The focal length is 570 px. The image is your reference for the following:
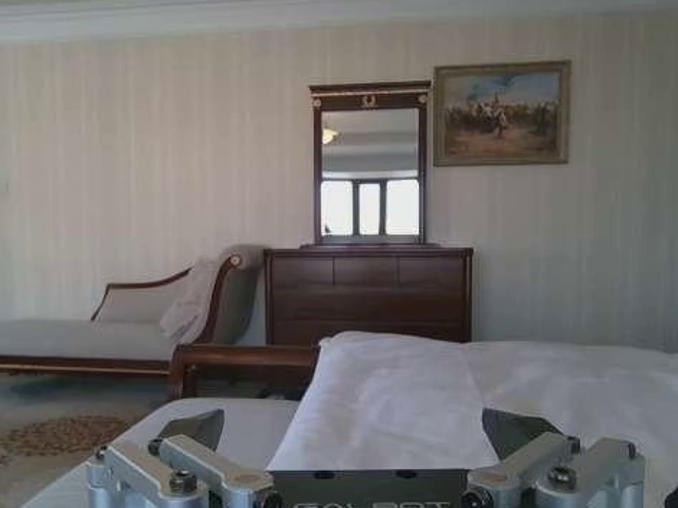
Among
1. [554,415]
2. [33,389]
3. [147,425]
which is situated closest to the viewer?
[554,415]

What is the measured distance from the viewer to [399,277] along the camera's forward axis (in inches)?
120.21

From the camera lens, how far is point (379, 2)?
11.493 feet

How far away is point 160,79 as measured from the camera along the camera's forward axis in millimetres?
3633

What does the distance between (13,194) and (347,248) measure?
91.39 inches

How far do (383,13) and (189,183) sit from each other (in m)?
1.58

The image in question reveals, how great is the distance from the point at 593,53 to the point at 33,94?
3.49 m

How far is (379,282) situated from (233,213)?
111.4 centimetres

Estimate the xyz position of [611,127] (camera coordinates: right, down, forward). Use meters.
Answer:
(1.581, -0.734, 3.386)

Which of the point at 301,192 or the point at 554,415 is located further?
the point at 301,192

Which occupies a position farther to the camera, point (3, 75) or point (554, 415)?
point (3, 75)

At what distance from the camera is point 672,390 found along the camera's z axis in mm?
1033

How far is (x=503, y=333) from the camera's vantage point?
11.328 feet

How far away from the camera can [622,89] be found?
3378 millimetres

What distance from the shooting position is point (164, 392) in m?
3.23

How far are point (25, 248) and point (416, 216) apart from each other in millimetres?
2583

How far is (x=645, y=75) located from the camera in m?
3.37

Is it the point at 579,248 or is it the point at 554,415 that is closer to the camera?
the point at 554,415

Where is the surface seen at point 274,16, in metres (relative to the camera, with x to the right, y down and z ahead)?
(-0.401, -1.455, 3.563)

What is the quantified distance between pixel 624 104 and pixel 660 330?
4.391ft

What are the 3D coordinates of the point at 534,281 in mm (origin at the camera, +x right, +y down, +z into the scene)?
(1174, 167, 3437)

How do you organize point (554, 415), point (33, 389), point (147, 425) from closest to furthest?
point (554, 415), point (147, 425), point (33, 389)

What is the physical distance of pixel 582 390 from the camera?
1.01m
